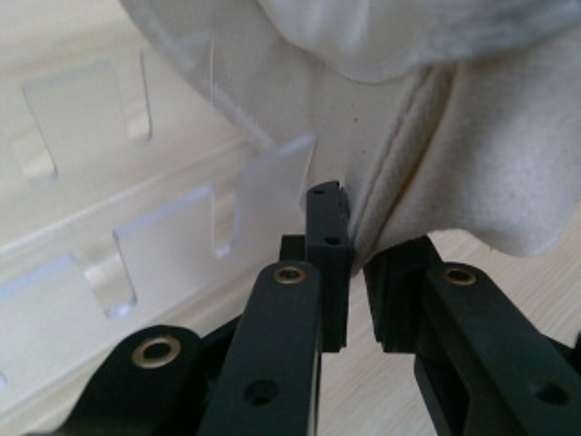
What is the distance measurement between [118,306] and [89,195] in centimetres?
7.1

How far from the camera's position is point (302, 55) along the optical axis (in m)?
0.131

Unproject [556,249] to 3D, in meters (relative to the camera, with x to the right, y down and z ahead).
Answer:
(0.144, 0.017, 0.200)

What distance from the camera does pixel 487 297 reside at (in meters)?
0.069

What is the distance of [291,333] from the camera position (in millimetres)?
62

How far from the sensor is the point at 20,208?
169 mm

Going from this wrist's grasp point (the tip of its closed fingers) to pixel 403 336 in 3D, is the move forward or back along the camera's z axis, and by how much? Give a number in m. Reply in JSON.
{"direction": "back", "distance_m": 0.023}

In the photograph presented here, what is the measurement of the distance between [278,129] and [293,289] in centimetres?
10.4

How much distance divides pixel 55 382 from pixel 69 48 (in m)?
0.192

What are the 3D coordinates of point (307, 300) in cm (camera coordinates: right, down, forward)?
(0.3, 1.5, 7.0)

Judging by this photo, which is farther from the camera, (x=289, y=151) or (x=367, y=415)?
(x=367, y=415)

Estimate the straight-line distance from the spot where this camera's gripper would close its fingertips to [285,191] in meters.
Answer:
0.037

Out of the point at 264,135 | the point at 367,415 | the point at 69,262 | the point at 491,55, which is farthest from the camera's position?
the point at 264,135

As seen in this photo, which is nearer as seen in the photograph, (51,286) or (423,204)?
(423,204)

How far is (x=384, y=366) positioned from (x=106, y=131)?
14.8cm

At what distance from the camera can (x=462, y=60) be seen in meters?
0.068

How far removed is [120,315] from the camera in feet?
0.455

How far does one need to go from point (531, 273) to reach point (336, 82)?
0.492ft

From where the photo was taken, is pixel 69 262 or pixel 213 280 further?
pixel 213 280

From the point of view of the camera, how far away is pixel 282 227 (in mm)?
166

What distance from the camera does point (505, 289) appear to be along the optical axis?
0.184 meters

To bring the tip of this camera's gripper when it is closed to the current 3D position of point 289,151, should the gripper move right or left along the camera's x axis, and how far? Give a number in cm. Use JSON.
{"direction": "left", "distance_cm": 2.0}

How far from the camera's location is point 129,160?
18.3cm

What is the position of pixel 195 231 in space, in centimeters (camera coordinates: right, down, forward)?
(-2.9, 0.4, 12.7)

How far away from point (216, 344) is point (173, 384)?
0.049 feet

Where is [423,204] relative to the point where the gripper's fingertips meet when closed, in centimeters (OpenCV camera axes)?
(0.9, -0.5, -2.6)

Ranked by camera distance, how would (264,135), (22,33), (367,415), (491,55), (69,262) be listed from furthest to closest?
1. (22,33)
2. (264,135)
3. (367,415)
4. (69,262)
5. (491,55)
